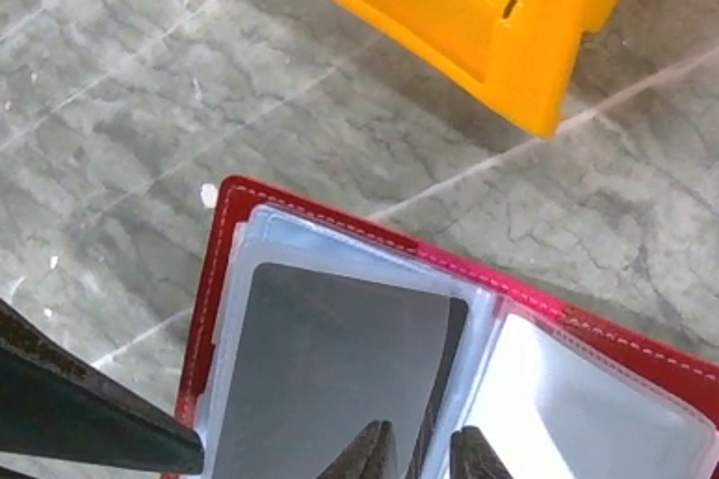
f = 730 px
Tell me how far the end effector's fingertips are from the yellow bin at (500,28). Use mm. 77 mm
